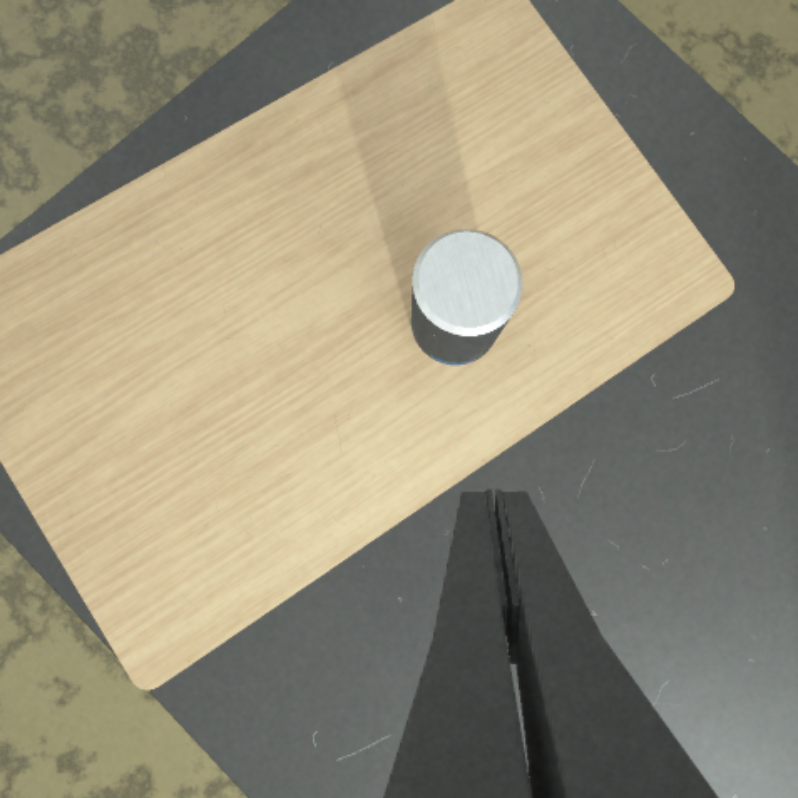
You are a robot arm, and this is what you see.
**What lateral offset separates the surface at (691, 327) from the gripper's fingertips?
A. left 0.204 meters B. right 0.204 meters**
B.

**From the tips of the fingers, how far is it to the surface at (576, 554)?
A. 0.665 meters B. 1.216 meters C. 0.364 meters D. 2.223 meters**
C.

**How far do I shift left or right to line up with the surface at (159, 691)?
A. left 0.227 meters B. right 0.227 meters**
A.

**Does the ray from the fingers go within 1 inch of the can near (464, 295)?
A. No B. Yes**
B.

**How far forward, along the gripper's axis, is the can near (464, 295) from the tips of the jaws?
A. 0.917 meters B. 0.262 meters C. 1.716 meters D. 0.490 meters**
B.

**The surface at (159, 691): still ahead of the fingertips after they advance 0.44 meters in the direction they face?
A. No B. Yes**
A.

